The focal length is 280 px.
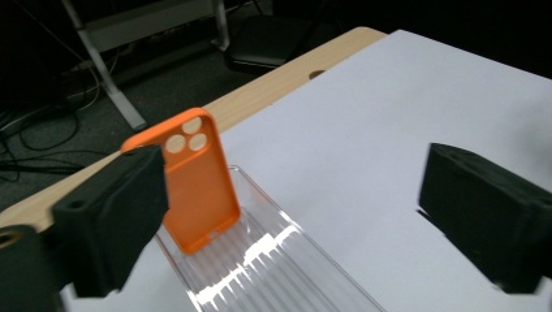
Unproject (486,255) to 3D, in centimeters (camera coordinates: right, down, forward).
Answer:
(5.3, 2.5, 7.1)

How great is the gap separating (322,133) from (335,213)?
13.6 cm

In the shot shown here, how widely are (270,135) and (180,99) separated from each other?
125.1 centimetres

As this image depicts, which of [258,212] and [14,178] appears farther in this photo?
[14,178]

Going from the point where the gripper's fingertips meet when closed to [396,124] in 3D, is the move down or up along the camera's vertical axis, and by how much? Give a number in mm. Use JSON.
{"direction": "up", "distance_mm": 51}

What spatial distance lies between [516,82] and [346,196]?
41.0 cm

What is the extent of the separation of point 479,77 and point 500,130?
143 millimetres

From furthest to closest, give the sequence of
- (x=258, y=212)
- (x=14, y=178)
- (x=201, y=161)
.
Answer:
(x=14, y=178) > (x=258, y=212) > (x=201, y=161)

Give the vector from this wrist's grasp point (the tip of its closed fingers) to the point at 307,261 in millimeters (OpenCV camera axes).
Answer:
(24, 108, 183)

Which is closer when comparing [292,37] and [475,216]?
[475,216]

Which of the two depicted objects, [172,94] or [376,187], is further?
[172,94]

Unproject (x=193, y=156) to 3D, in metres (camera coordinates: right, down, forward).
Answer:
(-0.072, 0.000, 0.246)

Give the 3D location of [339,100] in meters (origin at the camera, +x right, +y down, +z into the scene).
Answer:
(0.106, -0.093, 0.471)

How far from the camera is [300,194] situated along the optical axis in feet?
1.150

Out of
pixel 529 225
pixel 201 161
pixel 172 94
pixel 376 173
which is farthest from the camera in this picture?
pixel 172 94

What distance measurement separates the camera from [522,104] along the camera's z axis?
1.489 feet

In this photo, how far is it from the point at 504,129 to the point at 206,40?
1.913m

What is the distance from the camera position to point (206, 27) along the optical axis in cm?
209.3

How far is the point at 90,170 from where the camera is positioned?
0.406 meters

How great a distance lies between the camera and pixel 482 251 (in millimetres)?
72

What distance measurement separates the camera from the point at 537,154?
385 millimetres

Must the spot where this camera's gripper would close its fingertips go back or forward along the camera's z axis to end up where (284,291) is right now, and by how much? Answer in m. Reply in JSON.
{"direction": "forward", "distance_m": 0.162}

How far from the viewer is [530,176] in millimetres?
360

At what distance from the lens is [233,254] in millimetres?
300

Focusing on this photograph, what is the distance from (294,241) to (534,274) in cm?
25.7

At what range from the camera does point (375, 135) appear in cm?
41.5

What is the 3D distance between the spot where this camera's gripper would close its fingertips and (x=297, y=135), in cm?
31.0
